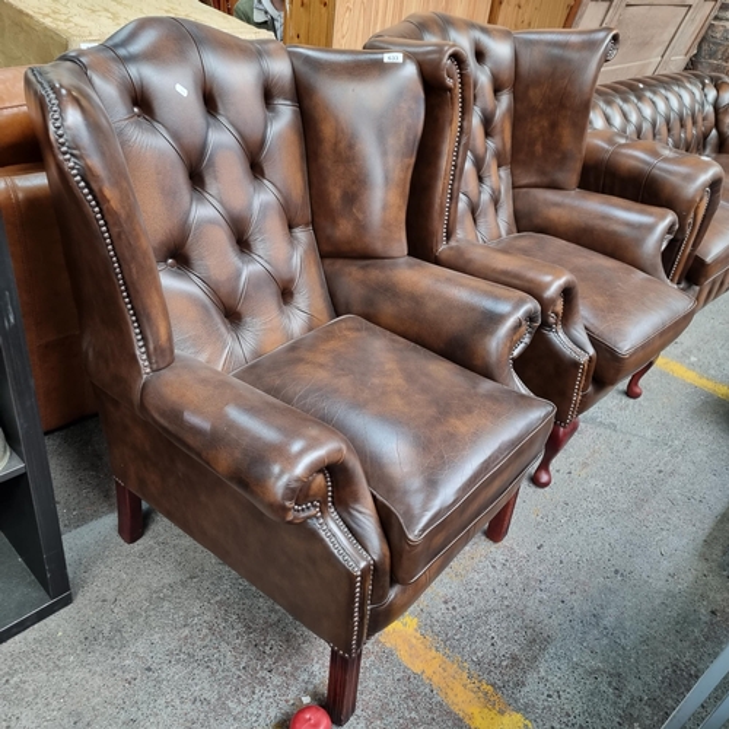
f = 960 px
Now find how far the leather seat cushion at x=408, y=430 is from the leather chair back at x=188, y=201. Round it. around 0.5 metres
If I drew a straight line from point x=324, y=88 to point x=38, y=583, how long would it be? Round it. around 1.0 metres
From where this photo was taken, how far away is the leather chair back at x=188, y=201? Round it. around 1.6 metres
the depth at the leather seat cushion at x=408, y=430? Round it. around 1.5 metres
